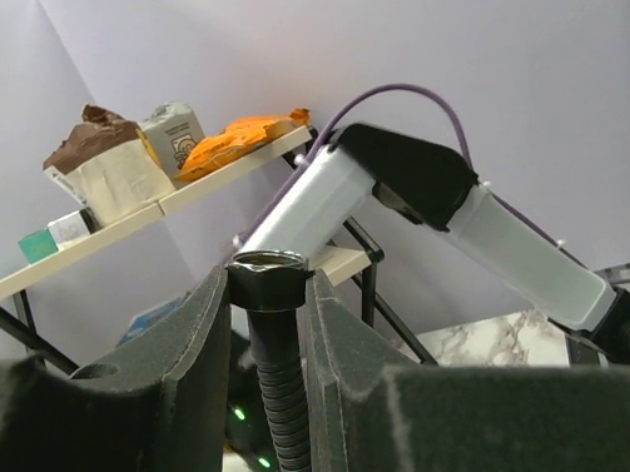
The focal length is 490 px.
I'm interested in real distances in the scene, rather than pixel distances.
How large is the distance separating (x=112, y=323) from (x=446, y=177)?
0.741 m

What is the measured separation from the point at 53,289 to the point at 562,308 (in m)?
0.793

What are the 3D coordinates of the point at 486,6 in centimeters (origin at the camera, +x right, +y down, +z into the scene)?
(25.4, -34.0, 72.4)

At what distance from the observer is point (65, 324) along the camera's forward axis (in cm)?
84.9

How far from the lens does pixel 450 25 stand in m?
0.751

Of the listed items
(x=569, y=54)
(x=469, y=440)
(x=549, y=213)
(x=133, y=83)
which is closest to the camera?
(x=469, y=440)

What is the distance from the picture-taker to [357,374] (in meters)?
0.076

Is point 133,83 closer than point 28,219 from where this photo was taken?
No

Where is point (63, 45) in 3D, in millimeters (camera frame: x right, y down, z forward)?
(-543, -411, 1013)

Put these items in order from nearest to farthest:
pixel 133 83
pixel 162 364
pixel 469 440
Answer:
pixel 469 440 → pixel 162 364 → pixel 133 83

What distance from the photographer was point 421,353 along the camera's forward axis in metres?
0.791

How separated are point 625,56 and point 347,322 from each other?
0.771 m

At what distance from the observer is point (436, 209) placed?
42.9cm

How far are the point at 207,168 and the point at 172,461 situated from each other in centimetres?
64.9

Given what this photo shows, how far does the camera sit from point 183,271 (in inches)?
43.95

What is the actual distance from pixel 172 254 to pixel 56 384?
3.627 feet

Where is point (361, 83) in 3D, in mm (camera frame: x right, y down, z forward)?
(79, -262, 836)

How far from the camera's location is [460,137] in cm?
80.3

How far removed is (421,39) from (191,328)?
0.777 metres

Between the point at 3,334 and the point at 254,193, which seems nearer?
the point at 3,334

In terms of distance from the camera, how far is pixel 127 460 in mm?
55

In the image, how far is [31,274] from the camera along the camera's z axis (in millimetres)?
582

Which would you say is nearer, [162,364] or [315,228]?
[162,364]
